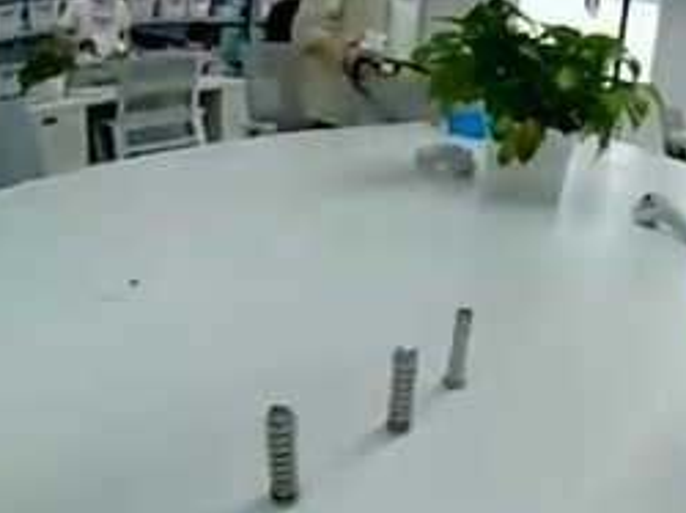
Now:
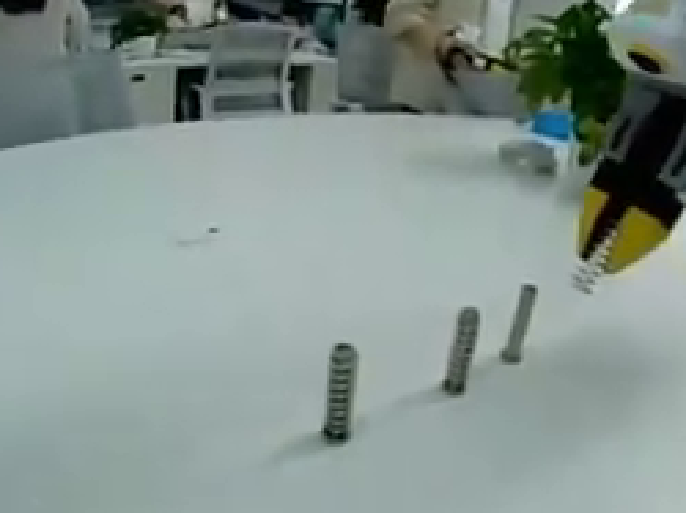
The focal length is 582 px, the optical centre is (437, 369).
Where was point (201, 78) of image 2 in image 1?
[112, 113]
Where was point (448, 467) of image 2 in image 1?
[404, 512]
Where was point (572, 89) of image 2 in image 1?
[483, 88]
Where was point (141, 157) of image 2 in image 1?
[60, 207]
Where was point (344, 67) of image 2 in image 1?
[253, 87]
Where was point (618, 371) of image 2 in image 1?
[564, 380]
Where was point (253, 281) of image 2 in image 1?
[181, 332]
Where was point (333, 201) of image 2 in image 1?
[253, 234]
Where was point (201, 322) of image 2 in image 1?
[133, 385]
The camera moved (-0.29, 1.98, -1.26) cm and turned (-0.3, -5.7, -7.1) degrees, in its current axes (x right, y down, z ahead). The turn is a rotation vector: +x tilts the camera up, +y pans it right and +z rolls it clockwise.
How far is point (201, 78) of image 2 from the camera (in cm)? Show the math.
Match in image 1: (112, 113)
Lens distortion: too large to triangulate
Depth by eye ≈ 273.8 cm
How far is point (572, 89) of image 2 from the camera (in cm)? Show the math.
Match in image 1: (483, 88)
Lens distortion: too large to triangulate
Depth by eye ≈ 81.7 cm
